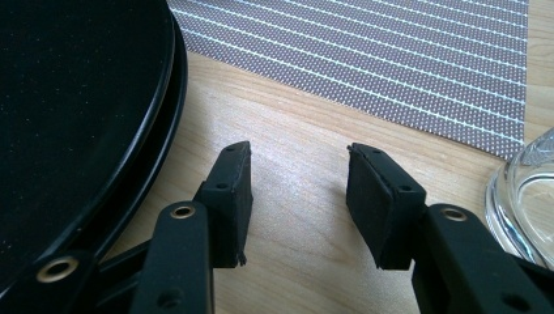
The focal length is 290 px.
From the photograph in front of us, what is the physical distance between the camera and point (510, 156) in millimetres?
121

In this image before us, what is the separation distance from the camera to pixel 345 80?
0.465 ft

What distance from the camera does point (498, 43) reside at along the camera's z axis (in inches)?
6.17

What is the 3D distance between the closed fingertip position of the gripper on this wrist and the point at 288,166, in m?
0.007

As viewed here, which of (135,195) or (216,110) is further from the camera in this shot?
(216,110)

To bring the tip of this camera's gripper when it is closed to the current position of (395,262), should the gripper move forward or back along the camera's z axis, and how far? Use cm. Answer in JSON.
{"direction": "back", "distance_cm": 3.8}

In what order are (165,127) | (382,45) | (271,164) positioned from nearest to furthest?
(165,127) < (271,164) < (382,45)

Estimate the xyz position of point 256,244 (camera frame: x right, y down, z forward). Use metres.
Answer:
(-0.007, 0.031, 0.102)

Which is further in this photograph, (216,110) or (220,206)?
(216,110)

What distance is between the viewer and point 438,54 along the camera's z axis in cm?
15.2

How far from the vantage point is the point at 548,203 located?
0.345 feet

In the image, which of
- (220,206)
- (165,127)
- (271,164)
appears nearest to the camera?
(220,206)

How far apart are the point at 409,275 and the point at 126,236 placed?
99 mm

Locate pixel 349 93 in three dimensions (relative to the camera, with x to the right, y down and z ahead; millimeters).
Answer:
(35, -31, 137)

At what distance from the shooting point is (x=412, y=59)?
0.150 metres

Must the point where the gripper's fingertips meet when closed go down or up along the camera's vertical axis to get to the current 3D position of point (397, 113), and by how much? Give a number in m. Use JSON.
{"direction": "up", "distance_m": 0.027}

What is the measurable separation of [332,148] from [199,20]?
110 millimetres

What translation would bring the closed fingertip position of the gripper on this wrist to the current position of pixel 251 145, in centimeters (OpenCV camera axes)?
(-1.9, -1.1, 1.0)

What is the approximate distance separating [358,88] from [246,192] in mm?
87

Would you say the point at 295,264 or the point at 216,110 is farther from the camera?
the point at 216,110

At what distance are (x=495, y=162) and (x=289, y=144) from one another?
0.088 meters

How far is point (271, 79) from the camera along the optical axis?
0.142 meters

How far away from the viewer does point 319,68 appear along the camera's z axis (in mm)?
145

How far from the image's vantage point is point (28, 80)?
0.331ft

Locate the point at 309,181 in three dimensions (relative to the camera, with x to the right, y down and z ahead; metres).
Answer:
(0.013, 0.010, 0.114)

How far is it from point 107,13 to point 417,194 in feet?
0.424
